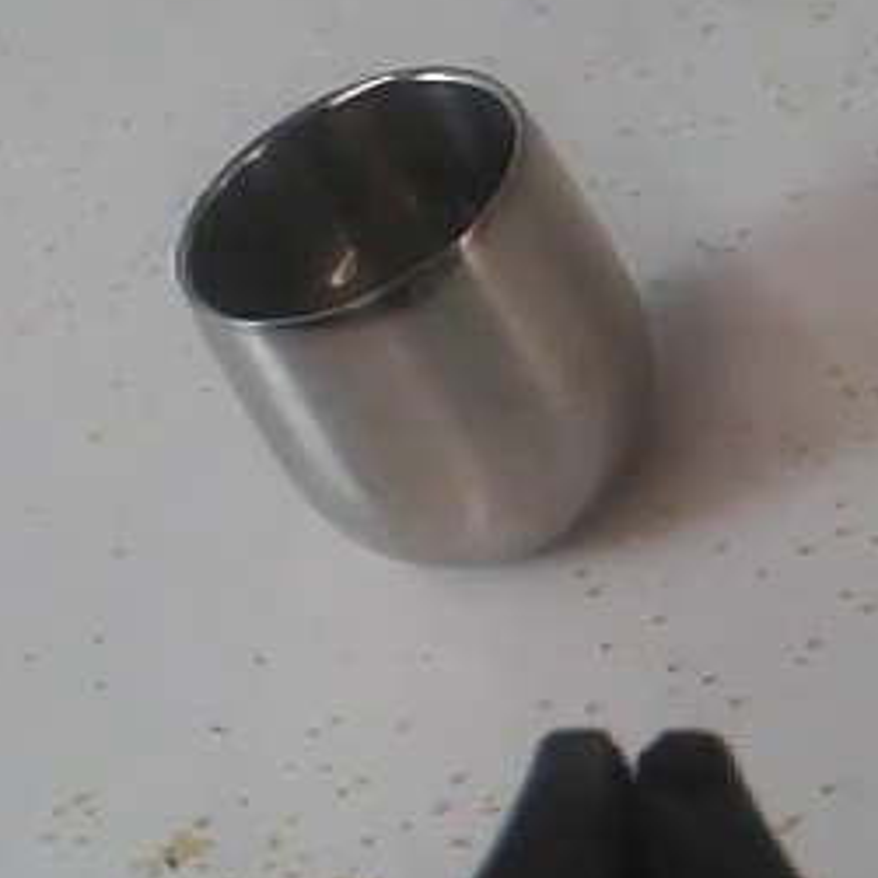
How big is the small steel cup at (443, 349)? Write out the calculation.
Real size: about 9.2 cm
Endpoints: (295, 112), (558, 534)
Apparent size = sqrt((558 - 295)^2 + (534 - 112)^2) = 497 px
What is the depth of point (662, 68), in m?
0.431
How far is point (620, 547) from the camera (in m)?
0.322
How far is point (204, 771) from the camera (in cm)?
32.0
